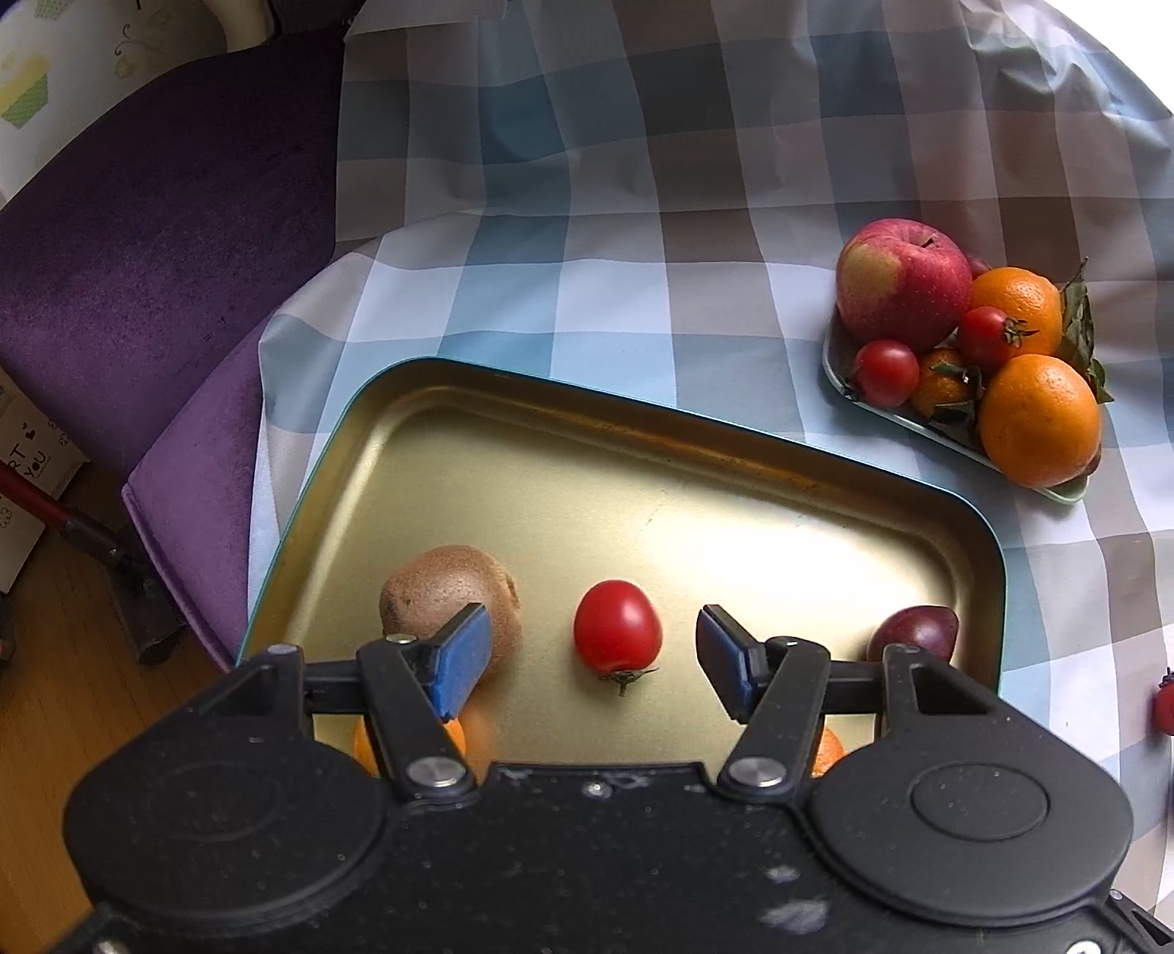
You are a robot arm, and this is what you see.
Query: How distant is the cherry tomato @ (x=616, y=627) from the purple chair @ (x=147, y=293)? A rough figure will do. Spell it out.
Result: Thirty-five centimetres.
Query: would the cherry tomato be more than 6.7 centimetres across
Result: No.
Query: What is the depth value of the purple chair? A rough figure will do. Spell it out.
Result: Twenty-five centimetres.
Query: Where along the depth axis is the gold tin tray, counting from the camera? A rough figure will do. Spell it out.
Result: Twenty-six centimetres.
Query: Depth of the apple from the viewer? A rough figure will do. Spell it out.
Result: Twenty-two centimetres.
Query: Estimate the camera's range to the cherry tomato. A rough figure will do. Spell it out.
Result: Twenty centimetres.
